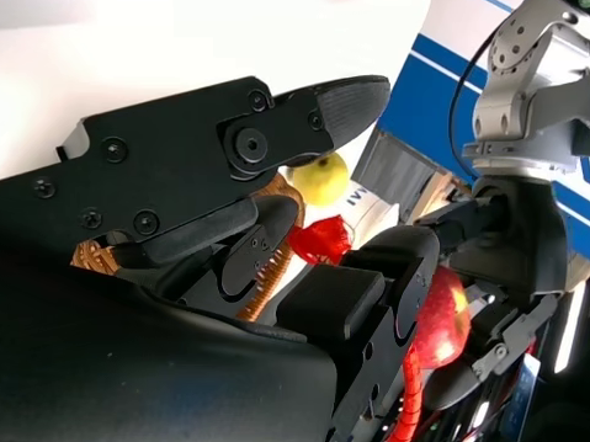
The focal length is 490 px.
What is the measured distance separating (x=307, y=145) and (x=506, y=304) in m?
0.277

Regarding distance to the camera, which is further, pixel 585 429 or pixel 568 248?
pixel 585 429

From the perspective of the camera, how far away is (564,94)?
27.5cm

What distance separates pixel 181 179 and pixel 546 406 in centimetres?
465.7

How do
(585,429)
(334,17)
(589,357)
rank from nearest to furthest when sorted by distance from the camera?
(334,17) → (585,429) → (589,357)

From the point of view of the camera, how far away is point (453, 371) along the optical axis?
1.000 feet

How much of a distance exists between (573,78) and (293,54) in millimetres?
212

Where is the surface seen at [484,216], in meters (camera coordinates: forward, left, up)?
(0.326, -0.131, 0.003)

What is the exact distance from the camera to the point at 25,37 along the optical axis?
208 millimetres

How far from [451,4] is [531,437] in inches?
152.90

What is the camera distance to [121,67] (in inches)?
10.23

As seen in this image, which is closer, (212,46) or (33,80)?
(33,80)

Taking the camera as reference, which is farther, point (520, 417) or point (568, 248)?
point (520, 417)

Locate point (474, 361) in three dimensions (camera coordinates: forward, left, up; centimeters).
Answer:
(30.0, -11.4, -8.9)

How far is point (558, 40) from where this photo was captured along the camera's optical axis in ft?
0.975

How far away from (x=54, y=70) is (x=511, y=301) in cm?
29.8

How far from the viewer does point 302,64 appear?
16.65 inches

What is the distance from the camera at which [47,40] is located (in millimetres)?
217

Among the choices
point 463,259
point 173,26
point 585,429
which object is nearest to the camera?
point 173,26

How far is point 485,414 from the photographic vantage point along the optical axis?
14.425ft

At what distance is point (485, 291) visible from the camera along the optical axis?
34.5cm

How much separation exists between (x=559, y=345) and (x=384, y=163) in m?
3.159

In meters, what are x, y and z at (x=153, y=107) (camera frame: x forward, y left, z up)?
(0.078, 0.022, 0.018)
